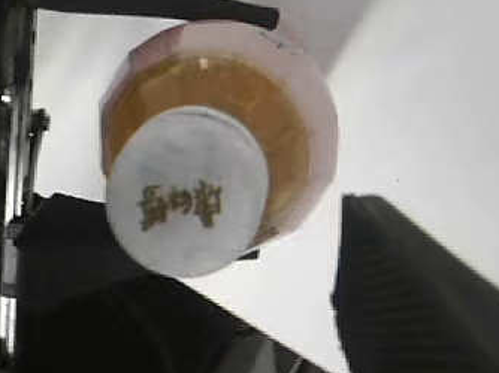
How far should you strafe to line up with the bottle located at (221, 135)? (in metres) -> right: 0.012 metres
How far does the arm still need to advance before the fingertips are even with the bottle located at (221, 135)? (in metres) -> 0.017 metres
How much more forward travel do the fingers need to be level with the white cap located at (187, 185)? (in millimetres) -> 10 millimetres
